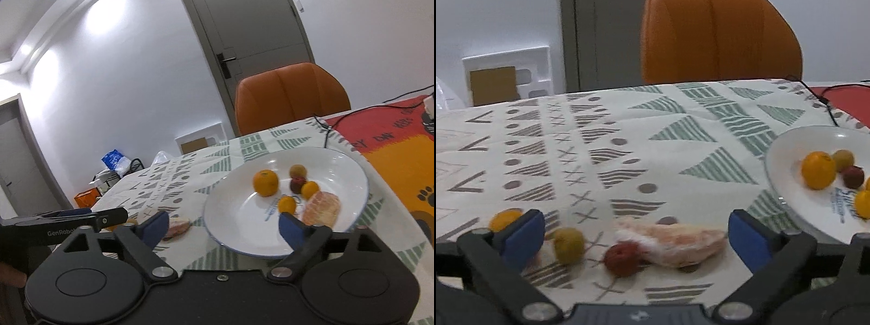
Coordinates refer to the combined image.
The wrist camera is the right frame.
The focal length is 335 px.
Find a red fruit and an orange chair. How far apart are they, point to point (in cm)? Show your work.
Red fruit: pixel (622, 258), depth ≈ 21.6 cm
Orange chair: pixel (717, 34), depth ≈ 81.5 cm
Gap in the image plane ≈ 40.1 cm
Depth gap = 81.5 - 21.6 = 59.9 cm
Distance = √(gap in the image plane² + depth gap²) = √(40.1² + 59.9²) = 72.1 cm
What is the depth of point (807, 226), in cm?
21.1
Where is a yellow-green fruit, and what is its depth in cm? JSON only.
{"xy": [569, 245], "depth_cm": 22.3}
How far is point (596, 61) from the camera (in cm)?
167.4
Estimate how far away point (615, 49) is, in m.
1.670
